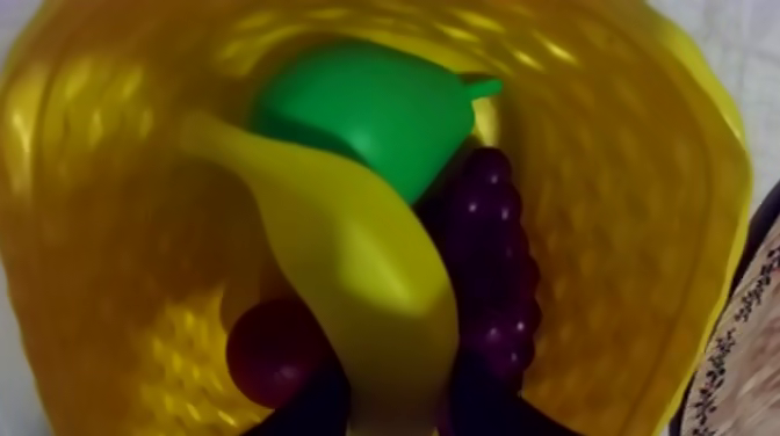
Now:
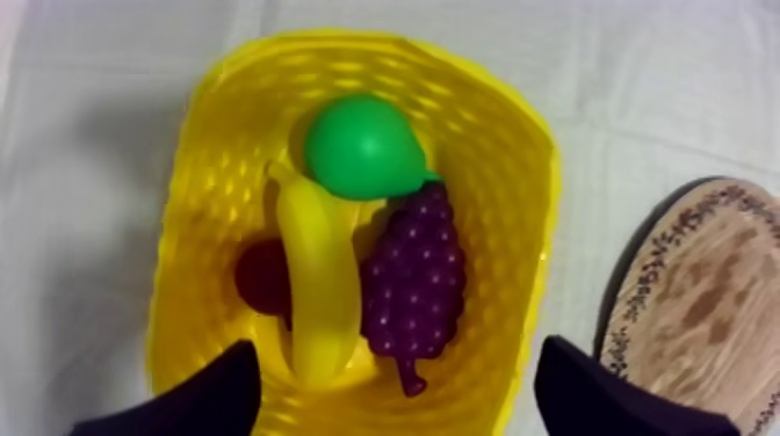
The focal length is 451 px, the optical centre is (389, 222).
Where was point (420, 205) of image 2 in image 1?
[468, 199]
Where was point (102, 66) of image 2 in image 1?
out of view
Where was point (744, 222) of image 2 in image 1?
out of view
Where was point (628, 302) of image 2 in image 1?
[744, 291]
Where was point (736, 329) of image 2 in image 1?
out of view
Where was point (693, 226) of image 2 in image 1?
out of view
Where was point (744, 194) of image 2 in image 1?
out of view
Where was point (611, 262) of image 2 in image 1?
hidden
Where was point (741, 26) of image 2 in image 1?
out of view
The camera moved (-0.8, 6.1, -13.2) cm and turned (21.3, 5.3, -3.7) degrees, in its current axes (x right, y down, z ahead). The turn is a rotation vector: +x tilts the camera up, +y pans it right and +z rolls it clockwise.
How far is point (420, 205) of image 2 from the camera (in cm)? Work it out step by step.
Same point in image 1: (468, 199)
Lens distortion: small
With the camera's turn undone = (468, 199) rotated by (-21.3, -5.3, 3.7) degrees = (424, 375)
Shift in y = 375 - 205 = 170 px
Pixels from centre = 375 - 222 = 153 px
Depth = (focal length * move down - pixels from centre * move ahead) / shift = (451 * 6.1 - 153 * (-13.2)) / 170 = (2751.1 - (-2019.6)) / 170 = 4770.7 / 170 = 28.1 cm
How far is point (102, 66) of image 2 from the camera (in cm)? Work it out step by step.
Same point in image 1: out of view, so can't triangulate
Estimated depth ≈ 31.2 cm
